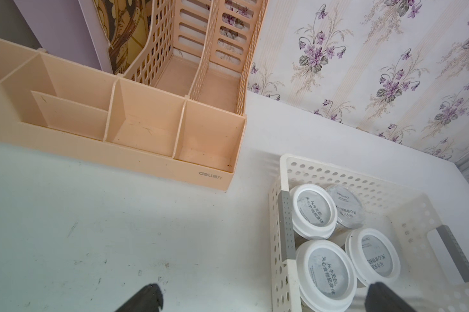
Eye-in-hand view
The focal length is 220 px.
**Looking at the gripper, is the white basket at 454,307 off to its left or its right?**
right

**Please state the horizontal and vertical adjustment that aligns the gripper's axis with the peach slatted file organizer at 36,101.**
left by 25.9cm, then up by 4.4cm

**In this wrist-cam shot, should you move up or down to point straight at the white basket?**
down

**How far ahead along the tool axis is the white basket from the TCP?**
13.2cm

